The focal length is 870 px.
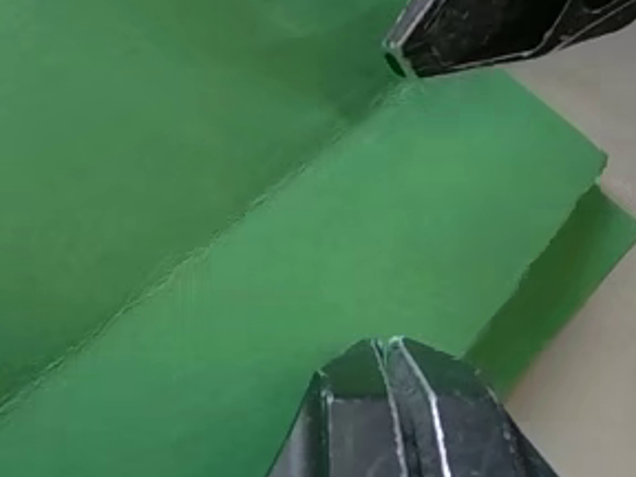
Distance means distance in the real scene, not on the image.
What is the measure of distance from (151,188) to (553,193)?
60 mm

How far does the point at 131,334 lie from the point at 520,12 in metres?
0.07

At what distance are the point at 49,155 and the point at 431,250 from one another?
4.9 cm

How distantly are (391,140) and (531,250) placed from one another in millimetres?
25

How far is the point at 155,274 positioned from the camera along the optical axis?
0.338ft

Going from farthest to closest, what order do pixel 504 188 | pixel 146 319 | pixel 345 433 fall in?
pixel 504 188
pixel 146 319
pixel 345 433

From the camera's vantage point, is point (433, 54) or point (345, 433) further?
point (433, 54)

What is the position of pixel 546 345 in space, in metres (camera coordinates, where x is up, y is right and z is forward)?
(-0.015, 0.031, 0.119)

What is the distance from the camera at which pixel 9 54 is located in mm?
114

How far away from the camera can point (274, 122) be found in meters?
0.12

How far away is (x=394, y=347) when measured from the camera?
90 millimetres

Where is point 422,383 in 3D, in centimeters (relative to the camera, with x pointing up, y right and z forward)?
(-1.3, 0.9, 7.8)

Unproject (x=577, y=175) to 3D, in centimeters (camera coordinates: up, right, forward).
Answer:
(1.0, 4.0, 13.5)

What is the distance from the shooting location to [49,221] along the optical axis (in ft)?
0.33

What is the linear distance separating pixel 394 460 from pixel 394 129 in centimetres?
6.8

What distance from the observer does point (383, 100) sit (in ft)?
0.43

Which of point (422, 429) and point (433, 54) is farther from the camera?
point (433, 54)

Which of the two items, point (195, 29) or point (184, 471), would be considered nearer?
point (184, 471)

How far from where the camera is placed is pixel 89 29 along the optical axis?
0.12m

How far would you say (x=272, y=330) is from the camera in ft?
0.33

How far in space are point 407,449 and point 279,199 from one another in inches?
2.01

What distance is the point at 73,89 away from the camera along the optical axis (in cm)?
11.1

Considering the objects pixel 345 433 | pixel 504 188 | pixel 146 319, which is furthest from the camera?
pixel 504 188
